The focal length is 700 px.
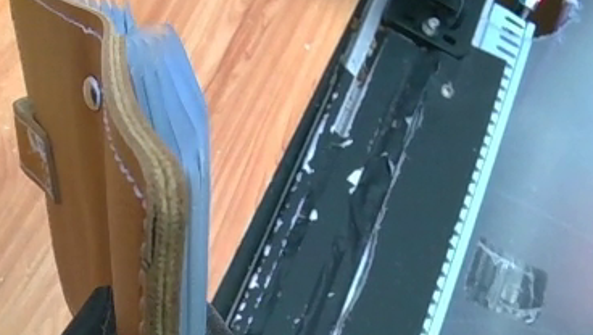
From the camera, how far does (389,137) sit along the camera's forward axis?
51.9cm

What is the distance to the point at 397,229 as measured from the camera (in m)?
0.49

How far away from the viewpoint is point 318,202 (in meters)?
0.48

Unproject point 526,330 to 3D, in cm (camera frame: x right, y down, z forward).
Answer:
(15.3, 11.3, 50.2)

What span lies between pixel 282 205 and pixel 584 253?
23.1cm

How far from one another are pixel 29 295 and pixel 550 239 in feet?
1.21

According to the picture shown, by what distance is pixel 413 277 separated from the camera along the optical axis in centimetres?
48.3

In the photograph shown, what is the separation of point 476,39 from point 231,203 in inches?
9.82

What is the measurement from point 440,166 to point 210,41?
0.19 m

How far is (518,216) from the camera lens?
0.54 meters

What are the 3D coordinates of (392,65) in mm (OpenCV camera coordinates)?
(67, -74, 544)

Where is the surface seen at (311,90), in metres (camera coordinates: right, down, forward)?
(0.008, -0.053, 0.509)

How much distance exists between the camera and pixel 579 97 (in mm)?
601

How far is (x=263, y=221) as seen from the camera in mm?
459

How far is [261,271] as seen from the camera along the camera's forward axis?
44.6 cm

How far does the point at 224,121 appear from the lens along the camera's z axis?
476 millimetres
